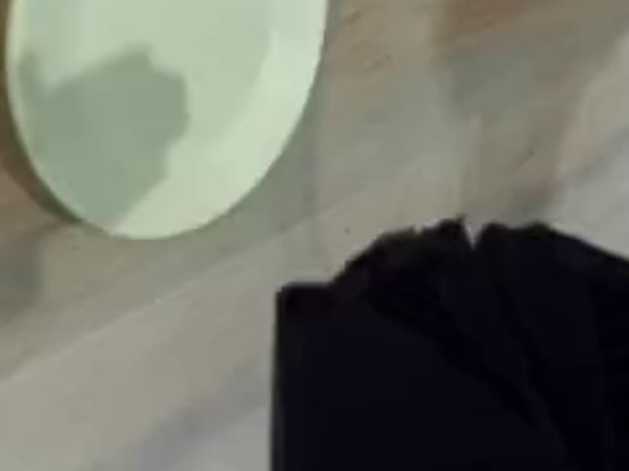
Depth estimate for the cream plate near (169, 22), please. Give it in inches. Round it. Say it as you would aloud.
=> ten inches
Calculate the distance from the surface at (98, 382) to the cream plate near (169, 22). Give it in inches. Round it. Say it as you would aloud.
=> four inches
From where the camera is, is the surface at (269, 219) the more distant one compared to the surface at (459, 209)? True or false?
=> false
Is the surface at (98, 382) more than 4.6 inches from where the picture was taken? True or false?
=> true
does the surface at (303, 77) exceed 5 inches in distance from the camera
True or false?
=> true
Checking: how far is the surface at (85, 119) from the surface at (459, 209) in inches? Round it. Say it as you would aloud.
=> nine inches
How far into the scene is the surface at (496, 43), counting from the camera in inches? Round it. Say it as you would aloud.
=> sixteen inches
